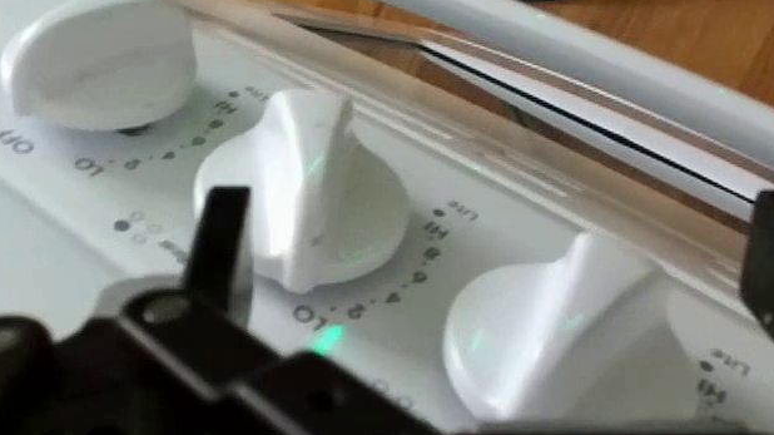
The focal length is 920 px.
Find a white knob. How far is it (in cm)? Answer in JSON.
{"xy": [328, 222], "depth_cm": 20.4}
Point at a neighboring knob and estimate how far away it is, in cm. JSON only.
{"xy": [561, 351], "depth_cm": 17.0}
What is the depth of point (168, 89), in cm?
24.3
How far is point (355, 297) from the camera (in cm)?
20.7
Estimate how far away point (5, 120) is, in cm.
23.9
